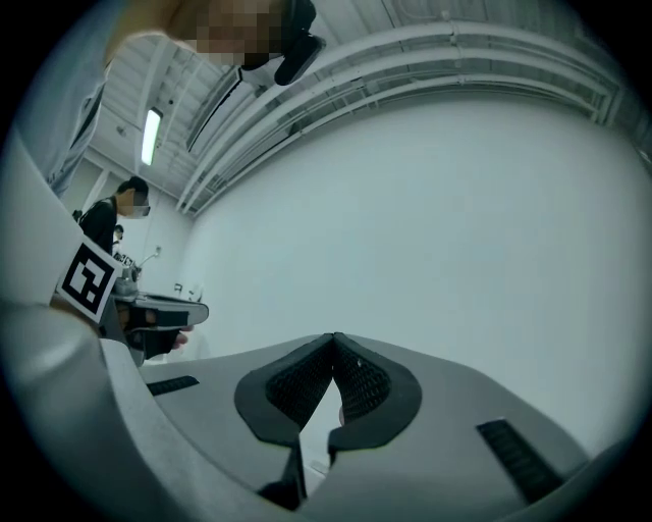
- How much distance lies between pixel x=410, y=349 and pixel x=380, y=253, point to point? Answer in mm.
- The distance is about 323 mm.
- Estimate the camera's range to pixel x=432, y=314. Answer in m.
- Somewhere near 0.385 m.
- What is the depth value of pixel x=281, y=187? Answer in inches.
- Looks like 41.1 in.
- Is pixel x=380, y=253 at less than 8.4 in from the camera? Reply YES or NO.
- NO
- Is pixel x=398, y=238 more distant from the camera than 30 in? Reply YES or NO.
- NO
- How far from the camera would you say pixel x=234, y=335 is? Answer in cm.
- It's 75.5 cm away.
